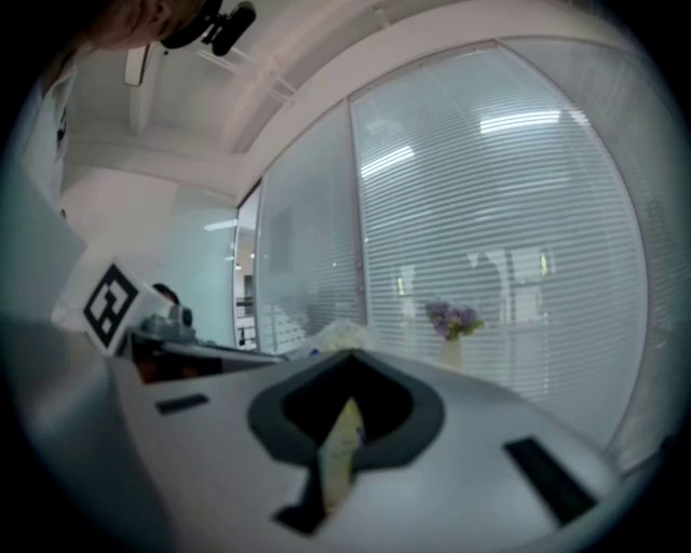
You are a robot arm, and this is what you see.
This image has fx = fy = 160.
[request] distance from the surface at (447, 269) to the surface at (296, 231)?
[reply] 84.2 centimetres
[request] Find the distance between the surface at (442, 266) and the surface at (229, 287).
[reply] 230.7 centimetres
[request] Give me the depth of the surface at (344, 307).
[reply] 70.4 centimetres
[request] What's the depth of the surface at (447, 269) in this frame?
[reply] 46.7 centimetres
[request] What's the camera depth reading for the surface at (229, 287)?
[reply] 184.1 centimetres
[request] Tell me which of the surface at (279, 187) and the surface at (442, 266) sits nearer to the lens.
[reply] the surface at (442, 266)
[request] Work out how much farther the surface at (271, 161) lies from the camera than the surface at (296, 231) does.
[reply] 35.9 centimetres
[request] What distance separates the surface at (344, 307) from the surface at (279, 187)?
[reply] 111.1 centimetres
